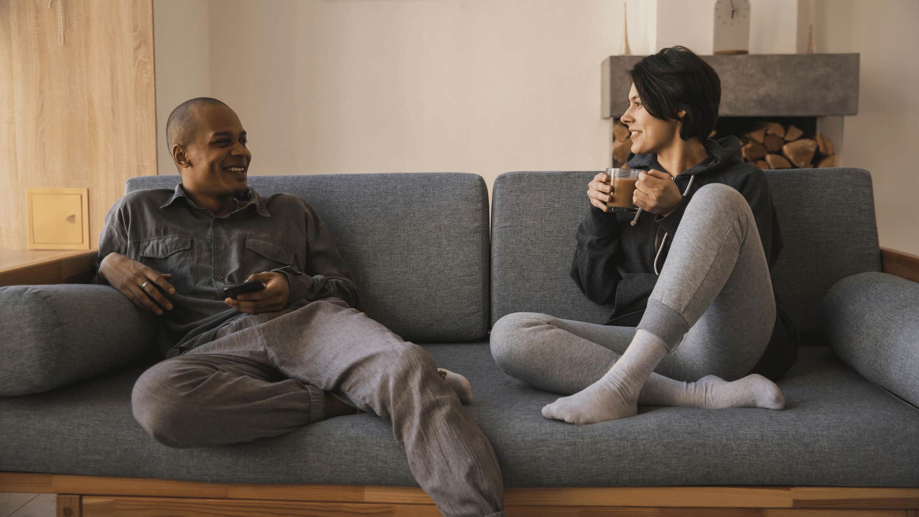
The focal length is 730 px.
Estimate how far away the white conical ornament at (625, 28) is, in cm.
374.0
